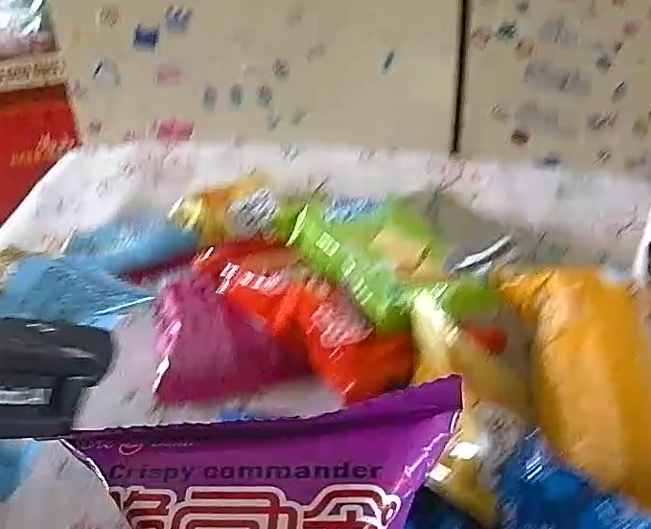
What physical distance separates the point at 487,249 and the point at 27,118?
53.3cm

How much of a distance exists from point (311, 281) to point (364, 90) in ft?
0.686

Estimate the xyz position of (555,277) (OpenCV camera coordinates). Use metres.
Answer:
(0.097, 0.002, 0.293)

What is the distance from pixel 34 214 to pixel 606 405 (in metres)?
0.355

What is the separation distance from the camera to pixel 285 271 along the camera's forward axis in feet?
0.979

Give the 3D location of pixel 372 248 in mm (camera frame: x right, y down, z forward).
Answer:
(20, -7, 304)

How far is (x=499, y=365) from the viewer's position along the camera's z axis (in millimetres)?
284

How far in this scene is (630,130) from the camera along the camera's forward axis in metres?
0.450

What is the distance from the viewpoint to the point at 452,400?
0.127 m

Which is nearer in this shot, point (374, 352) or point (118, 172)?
point (374, 352)

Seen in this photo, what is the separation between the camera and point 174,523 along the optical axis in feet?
0.380

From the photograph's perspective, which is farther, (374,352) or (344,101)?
(344,101)

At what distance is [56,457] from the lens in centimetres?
26.9

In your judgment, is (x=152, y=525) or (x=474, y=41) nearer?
(x=152, y=525)

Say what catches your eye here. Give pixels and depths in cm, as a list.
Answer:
- purple noodle-snack packet [256, 494]: 11.8 cm

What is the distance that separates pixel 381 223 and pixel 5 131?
0.533 metres

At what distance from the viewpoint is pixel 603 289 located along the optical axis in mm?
278

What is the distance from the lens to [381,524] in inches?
4.56
